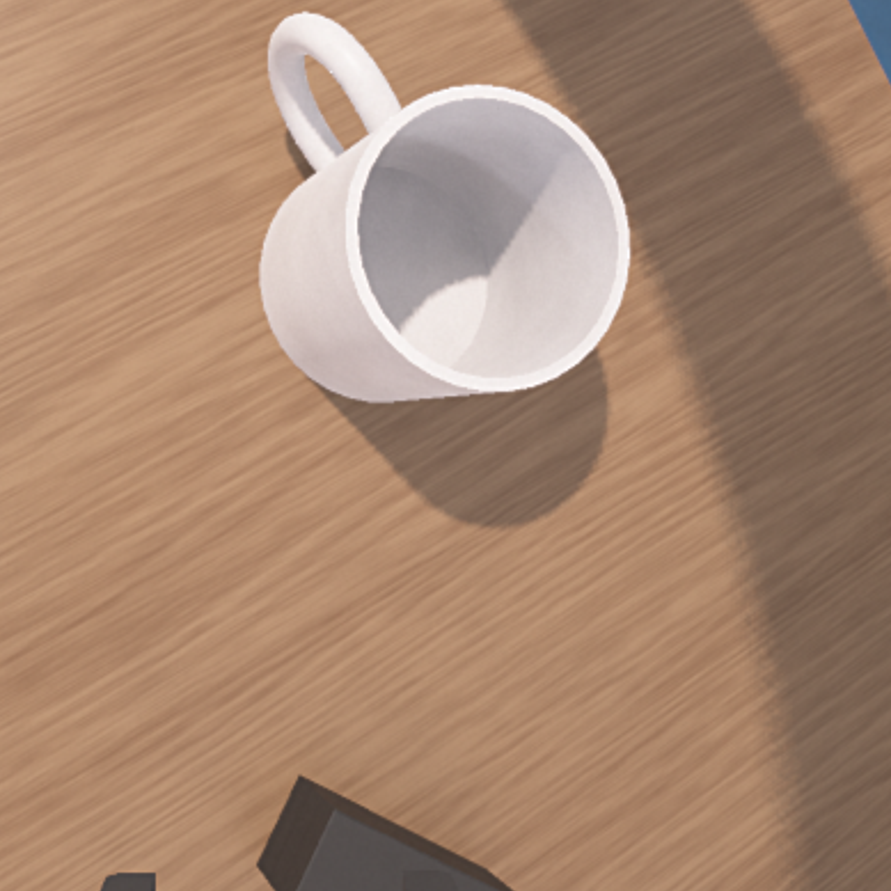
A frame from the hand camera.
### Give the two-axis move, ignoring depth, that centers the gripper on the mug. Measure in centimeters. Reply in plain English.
Go 4.9 cm to the right and 7.0 cm up.

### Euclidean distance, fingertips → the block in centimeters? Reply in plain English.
Distance is 16.4 cm.

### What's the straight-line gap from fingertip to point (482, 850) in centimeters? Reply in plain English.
Around 21.7 cm to point (482, 850).

